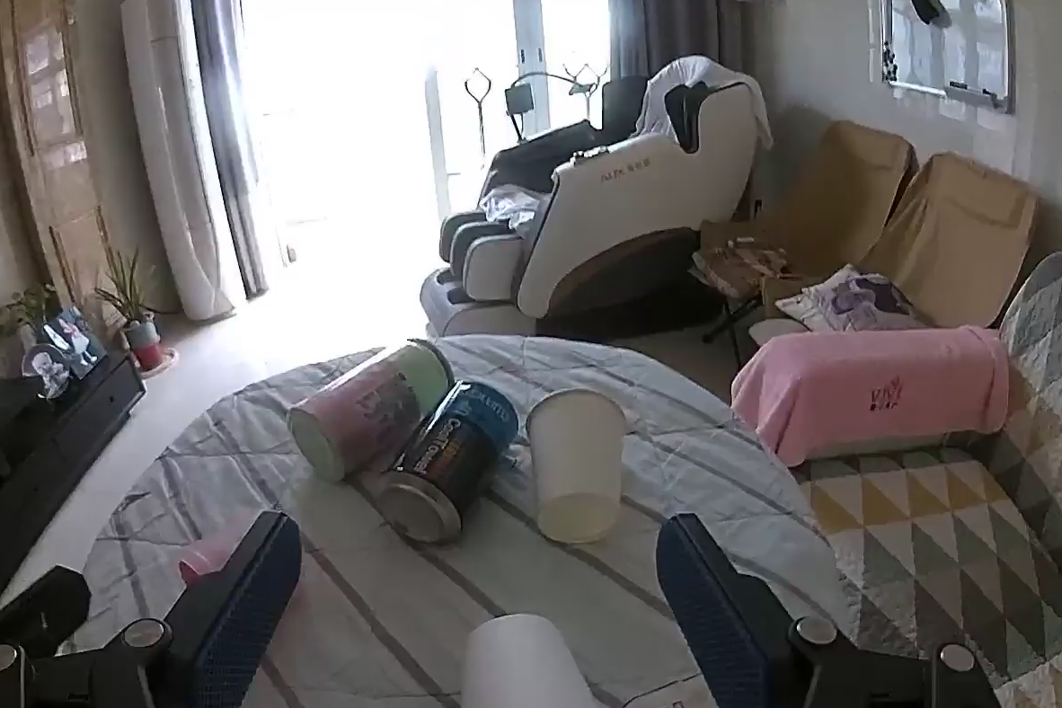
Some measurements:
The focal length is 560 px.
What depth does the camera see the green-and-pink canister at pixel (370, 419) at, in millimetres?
Around 409 mm

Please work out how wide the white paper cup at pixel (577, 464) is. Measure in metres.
Around 0.060 m

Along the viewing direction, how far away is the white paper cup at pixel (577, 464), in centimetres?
Around 34.1 cm

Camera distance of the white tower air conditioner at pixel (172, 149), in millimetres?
Around 2160 mm

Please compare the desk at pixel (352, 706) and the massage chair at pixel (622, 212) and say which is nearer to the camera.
The desk

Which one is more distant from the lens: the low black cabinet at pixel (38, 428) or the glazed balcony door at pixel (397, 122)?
The glazed balcony door

